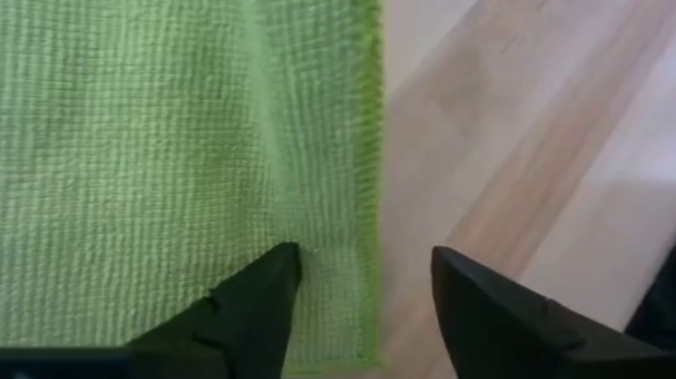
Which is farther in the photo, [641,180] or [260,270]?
[641,180]

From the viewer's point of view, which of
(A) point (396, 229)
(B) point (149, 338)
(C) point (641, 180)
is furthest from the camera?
(C) point (641, 180)

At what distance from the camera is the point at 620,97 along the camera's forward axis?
0.150 metres

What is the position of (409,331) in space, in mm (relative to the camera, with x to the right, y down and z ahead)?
(21, 42, 124)

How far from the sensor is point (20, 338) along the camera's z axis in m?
0.090

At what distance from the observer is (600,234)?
152 mm

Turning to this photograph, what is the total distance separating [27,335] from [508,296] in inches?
4.03

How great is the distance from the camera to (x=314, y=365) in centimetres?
11.3

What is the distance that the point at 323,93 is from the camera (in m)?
0.097

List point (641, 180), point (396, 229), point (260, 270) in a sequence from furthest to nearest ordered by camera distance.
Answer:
point (641, 180) → point (396, 229) → point (260, 270)

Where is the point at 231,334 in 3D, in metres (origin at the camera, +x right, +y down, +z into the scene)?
(-0.016, 0.021, 0.061)

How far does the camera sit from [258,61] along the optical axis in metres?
0.099

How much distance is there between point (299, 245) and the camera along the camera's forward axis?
0.108m

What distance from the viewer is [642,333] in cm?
16.5

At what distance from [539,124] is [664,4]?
0.246ft

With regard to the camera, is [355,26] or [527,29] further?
[527,29]

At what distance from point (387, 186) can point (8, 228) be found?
0.301 ft

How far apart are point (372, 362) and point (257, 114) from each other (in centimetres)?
7.6

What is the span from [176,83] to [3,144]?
4.0 centimetres

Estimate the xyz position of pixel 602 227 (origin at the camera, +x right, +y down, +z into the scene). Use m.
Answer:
(0.095, 0.014, 0.153)

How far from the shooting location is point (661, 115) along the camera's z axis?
0.160 m

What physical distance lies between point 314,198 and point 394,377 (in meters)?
0.060

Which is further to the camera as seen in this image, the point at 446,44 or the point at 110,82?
the point at 446,44
